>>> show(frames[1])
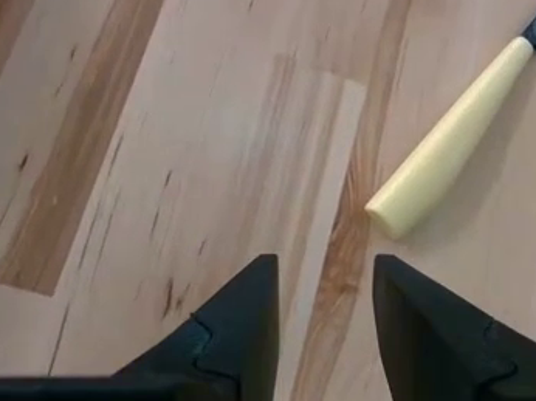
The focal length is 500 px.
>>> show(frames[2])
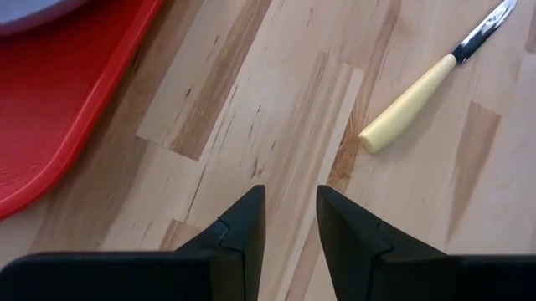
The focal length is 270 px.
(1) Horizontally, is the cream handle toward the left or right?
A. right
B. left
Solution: A
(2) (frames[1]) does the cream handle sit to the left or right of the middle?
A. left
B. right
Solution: B
